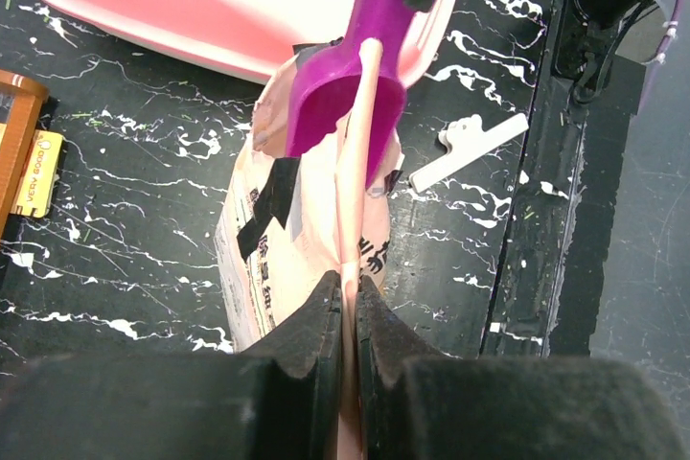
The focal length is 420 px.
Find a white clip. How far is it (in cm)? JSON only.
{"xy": [471, 143], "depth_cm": 43.6}
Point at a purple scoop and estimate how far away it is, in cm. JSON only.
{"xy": [328, 77], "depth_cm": 19.2}
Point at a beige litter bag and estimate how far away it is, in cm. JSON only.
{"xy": [277, 229], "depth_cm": 19.5}
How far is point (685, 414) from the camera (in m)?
0.459
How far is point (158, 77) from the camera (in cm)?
40.8
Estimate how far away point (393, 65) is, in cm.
19.0
